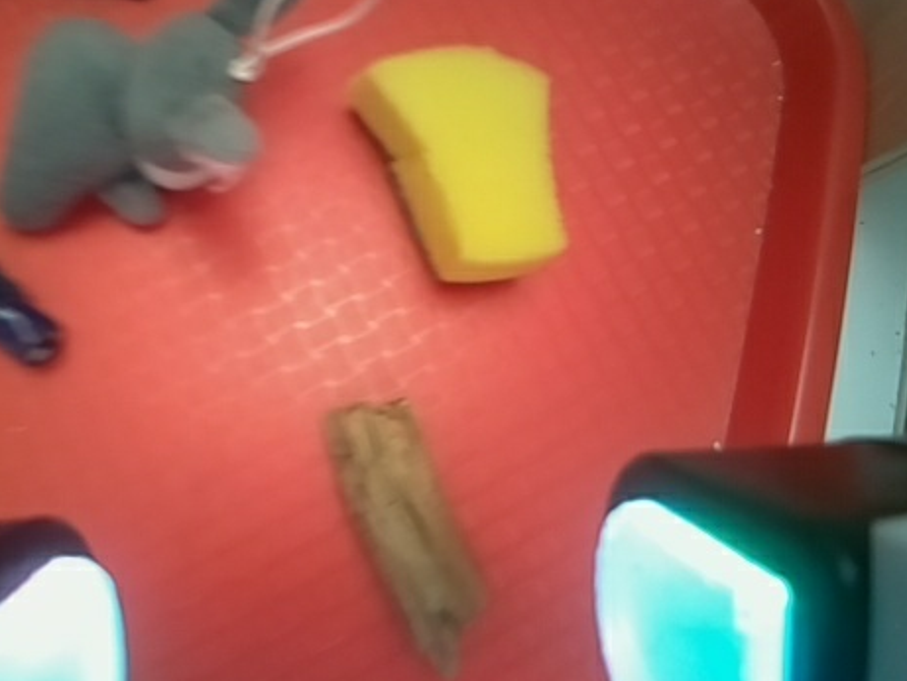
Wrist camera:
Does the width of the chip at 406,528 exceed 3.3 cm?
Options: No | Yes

No

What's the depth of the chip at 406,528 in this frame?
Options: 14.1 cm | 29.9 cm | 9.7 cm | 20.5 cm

14.1 cm

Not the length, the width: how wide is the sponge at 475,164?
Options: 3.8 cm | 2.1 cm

3.8 cm

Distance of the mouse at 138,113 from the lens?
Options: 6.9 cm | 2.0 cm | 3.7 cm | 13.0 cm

13.0 cm

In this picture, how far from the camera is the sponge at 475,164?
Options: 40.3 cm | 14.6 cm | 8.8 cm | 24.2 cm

14.6 cm

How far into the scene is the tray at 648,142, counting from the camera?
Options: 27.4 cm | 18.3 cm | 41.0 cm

18.3 cm

